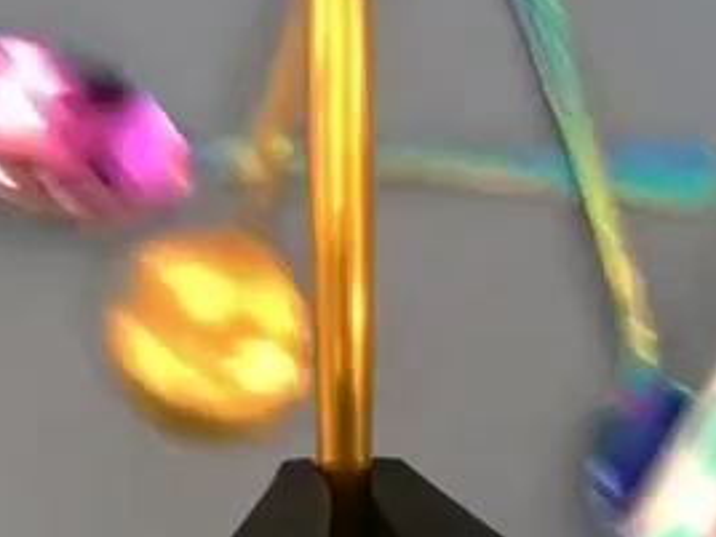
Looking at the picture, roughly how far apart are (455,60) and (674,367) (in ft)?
0.327

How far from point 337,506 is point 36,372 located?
0.139 m

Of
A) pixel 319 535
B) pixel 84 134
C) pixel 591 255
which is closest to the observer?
pixel 319 535

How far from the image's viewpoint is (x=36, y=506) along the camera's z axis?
20.1 centimetres

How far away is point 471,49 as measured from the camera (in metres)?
0.246

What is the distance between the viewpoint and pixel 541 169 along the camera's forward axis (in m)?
0.240

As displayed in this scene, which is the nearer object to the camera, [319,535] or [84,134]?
[319,535]

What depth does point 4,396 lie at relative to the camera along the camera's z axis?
0.206 metres

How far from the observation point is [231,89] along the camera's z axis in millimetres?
234

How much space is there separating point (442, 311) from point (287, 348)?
4.4cm

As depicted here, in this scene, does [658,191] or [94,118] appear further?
[658,191]

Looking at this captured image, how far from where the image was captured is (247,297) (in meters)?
0.209

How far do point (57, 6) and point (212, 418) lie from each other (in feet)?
0.393

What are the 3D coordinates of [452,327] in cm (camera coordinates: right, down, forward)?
(2.4, 1.6, 22.7)

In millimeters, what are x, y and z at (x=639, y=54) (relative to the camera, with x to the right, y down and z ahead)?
(76, -58, 252)

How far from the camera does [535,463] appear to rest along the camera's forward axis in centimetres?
22.2

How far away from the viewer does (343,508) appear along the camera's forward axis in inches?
3.73

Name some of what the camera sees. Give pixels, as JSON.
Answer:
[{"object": "gold utensil", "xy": [332, 150]}]
